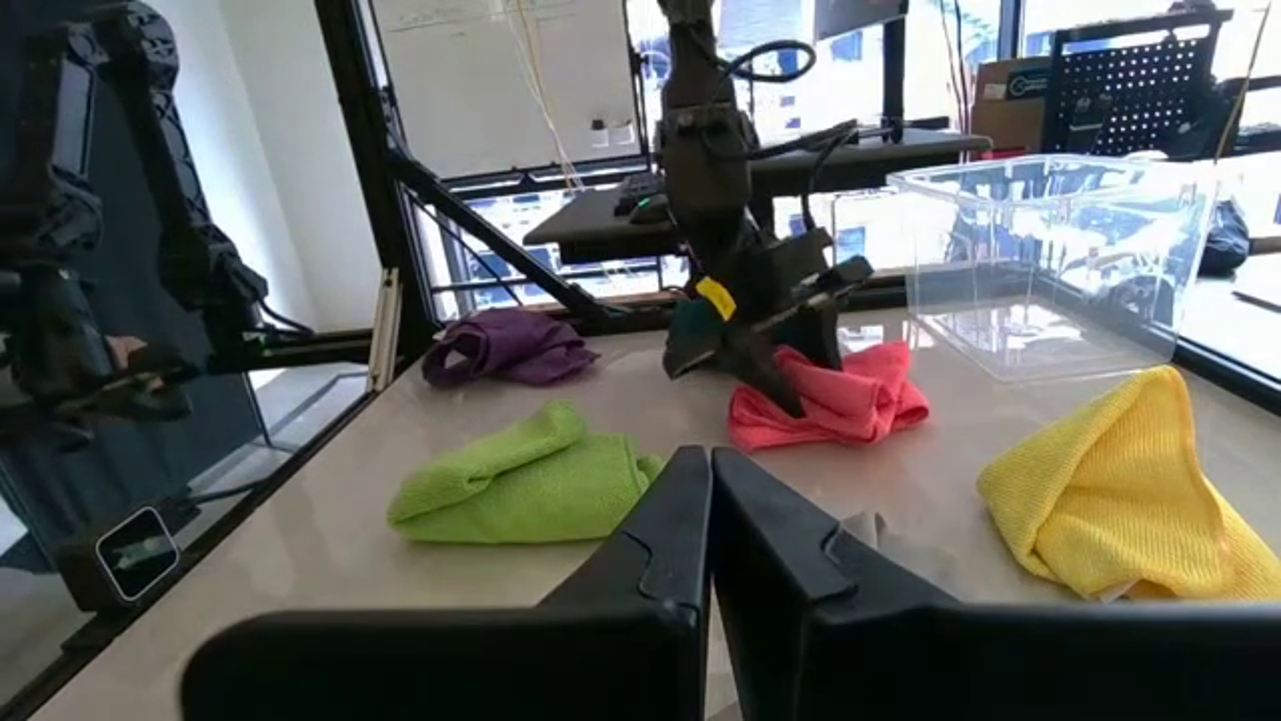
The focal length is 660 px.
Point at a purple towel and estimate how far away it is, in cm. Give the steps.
Location: (517, 347)
Opposite edges: (433, 347), (583, 347)
Apparent size = 583 − 433 = 150 px
Physical size ≈ 14.9 cm
Depth = focal length × physical size / apparent size = 660 × 14.9 / 150 = 65.6 cm
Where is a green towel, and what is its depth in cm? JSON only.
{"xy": [545, 481], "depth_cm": 39.2}
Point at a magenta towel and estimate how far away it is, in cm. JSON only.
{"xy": [865, 403], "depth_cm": 44.3}
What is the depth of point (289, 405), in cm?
268.1
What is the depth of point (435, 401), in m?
0.625
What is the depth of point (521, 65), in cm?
308.8
